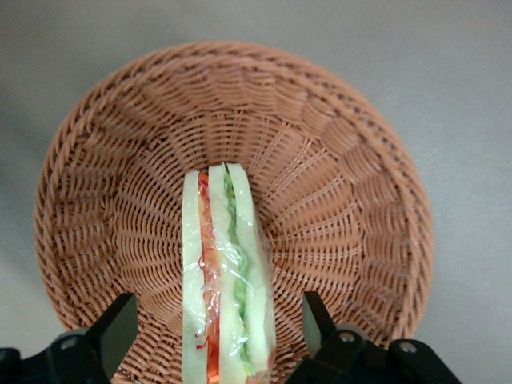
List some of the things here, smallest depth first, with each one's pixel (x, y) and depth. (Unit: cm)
1. wrapped sandwich: [229, 331], 16.3 cm
2. brown wicker basket: [342, 207], 24.4 cm

